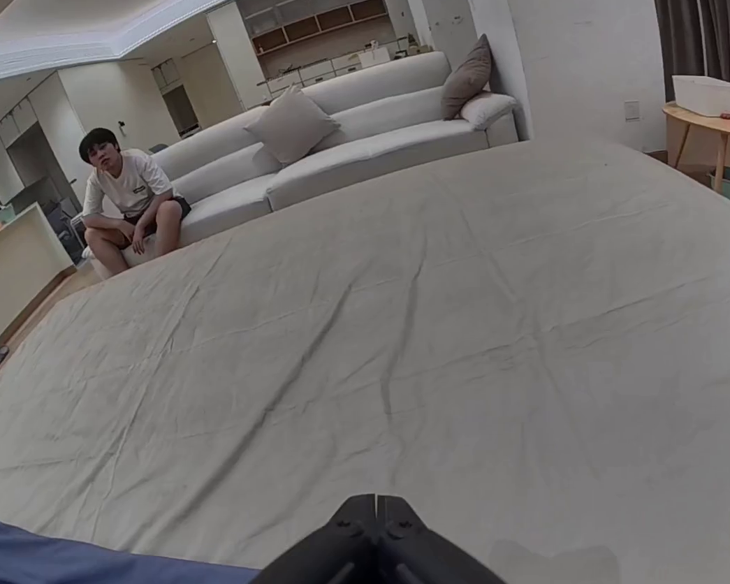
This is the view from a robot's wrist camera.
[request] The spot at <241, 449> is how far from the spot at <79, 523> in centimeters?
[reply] 26.5 cm.
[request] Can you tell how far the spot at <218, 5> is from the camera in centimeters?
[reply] 452.9 cm.
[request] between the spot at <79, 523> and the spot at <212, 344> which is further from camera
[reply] The spot at <212, 344>.
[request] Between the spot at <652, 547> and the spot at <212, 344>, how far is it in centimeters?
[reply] 63.5 cm.
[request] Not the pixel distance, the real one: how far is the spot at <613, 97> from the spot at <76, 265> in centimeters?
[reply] 552.6 cm.
